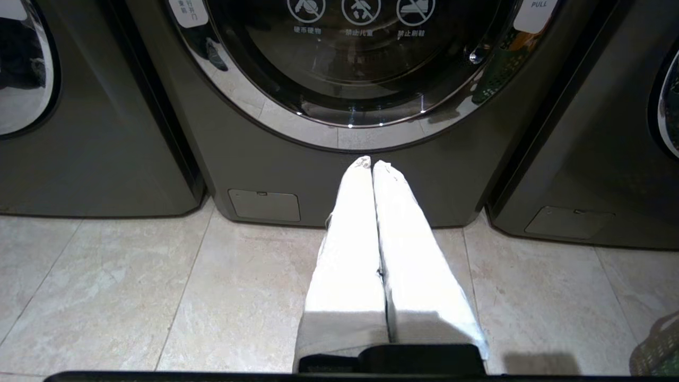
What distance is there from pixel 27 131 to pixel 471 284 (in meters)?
0.986

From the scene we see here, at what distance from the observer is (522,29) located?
49.3cm

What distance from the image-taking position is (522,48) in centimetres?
51.6

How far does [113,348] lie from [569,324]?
993 mm

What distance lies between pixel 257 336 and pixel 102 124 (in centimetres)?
52.8

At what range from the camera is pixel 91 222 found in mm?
913

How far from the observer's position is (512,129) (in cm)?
64.7

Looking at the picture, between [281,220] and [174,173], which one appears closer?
[174,173]

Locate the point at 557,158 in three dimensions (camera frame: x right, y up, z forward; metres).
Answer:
(0.428, 0.071, 0.681)

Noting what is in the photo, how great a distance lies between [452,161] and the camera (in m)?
0.703

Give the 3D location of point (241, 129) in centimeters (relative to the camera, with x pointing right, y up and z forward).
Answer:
(-18.1, 12.2, 64.9)

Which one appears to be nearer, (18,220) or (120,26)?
(120,26)

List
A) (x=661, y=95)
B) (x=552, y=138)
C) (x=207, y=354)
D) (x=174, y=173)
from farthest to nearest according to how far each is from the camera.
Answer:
(x=174, y=173) > (x=207, y=354) > (x=552, y=138) > (x=661, y=95)

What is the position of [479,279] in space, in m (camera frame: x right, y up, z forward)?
(0.333, -0.202, 0.831)

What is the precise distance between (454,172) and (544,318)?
0.393 meters

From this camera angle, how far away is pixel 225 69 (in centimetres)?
54.2

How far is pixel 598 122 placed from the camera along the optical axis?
0.599 m

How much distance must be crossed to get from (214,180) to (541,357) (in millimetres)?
798

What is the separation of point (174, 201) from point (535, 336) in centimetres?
89.3

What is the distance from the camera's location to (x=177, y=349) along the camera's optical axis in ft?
2.419

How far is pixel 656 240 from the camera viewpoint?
2.738ft

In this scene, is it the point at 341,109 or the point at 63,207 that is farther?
the point at 63,207

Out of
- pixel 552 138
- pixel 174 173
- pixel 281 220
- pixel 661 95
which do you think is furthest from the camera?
pixel 281 220
